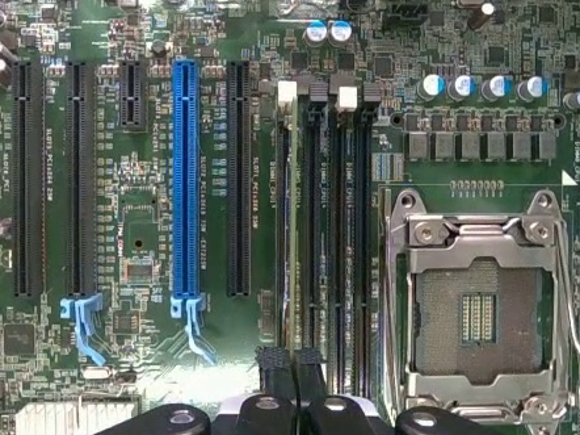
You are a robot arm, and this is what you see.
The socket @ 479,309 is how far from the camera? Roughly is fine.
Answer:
approximately 21 centimeters
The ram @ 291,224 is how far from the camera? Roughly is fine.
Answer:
approximately 20 centimeters
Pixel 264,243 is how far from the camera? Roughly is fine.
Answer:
approximately 21 centimeters
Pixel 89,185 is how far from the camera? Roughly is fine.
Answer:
approximately 20 centimeters
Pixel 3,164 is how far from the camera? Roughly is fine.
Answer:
approximately 20 centimeters
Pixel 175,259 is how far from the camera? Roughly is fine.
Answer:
approximately 20 centimeters
